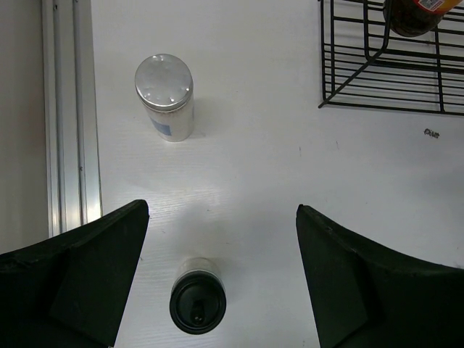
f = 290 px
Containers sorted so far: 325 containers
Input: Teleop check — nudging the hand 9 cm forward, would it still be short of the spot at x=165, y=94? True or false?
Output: True
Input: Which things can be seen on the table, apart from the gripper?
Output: silver-topped container, black-capped container, black wire rack, dark bottle, metal rail
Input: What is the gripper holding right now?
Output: nothing
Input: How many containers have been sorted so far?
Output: So far, 325 containers have been sorted.
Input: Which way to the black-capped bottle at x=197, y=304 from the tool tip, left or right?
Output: Left
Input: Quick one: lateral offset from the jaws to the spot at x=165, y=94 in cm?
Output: 6.1 cm to the left
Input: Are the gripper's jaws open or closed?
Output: open
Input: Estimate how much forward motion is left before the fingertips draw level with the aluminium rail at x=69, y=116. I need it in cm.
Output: 26.1 cm
